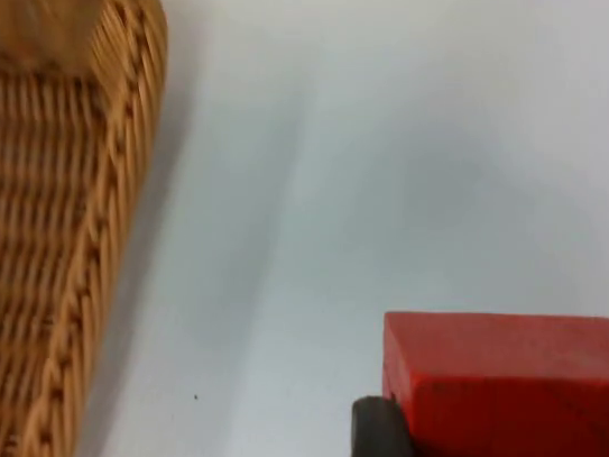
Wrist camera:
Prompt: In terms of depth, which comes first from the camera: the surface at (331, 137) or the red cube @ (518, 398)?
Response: The red cube @ (518, 398) is closer.

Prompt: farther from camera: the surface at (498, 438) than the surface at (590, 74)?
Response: No.

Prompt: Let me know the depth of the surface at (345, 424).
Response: About 28.1 cm.

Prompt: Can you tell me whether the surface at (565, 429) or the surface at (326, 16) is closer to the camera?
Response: The surface at (565, 429) is closest.

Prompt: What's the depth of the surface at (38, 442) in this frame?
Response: The surface at (38, 442) sits about 21.7 cm away.

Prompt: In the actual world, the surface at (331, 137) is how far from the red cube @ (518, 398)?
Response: Around 20.8 cm, point to point.

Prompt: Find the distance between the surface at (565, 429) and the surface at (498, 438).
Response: That's roughly 1.0 cm.

